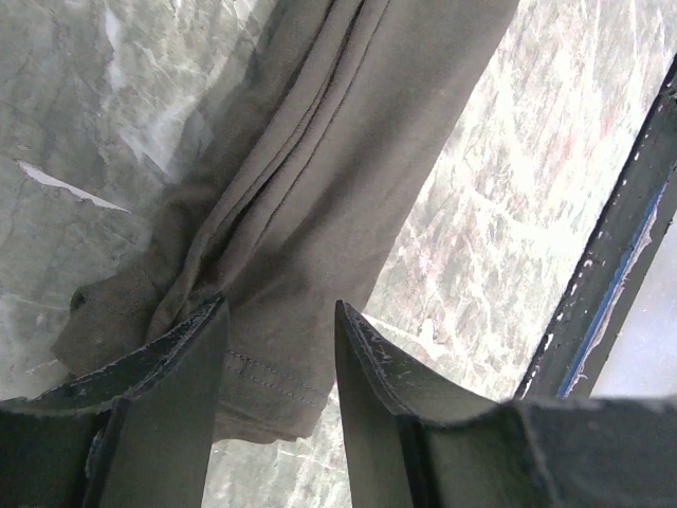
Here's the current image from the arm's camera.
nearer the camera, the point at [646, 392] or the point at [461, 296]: The point at [461, 296].
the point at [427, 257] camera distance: 0.219 meters.
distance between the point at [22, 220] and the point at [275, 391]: 0.102 meters.
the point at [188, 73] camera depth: 0.126 meters.
